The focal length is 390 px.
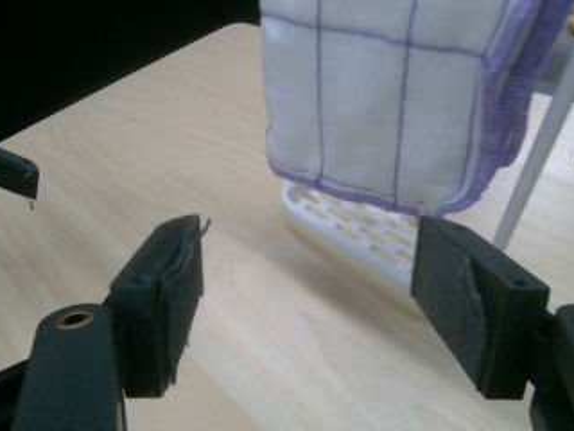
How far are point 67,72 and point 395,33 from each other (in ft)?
3.206

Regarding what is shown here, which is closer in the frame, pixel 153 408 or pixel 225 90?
pixel 153 408

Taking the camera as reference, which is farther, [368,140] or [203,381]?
[203,381]

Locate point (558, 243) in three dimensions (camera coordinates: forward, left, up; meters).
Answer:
(0.277, -0.189, -0.019)

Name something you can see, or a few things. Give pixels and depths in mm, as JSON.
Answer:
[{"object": "cloth", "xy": [393, 99], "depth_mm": 179}]

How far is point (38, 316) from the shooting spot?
28.1cm

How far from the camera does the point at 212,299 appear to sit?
27.7cm

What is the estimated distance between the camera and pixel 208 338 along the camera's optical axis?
0.840 ft

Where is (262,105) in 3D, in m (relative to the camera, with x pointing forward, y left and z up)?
(0.445, 0.028, 0.126)

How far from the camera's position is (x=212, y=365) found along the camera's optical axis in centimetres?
24.3

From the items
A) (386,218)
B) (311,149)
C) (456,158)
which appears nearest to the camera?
(456,158)

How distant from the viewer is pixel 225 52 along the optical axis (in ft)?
1.795

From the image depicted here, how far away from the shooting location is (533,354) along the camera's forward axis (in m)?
0.070

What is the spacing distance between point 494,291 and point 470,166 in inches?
4.71

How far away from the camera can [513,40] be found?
14.4cm

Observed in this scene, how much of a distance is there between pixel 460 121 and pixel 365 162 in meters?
0.051

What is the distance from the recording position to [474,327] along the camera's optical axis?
0.253 feet

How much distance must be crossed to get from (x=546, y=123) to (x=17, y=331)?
34.5 cm
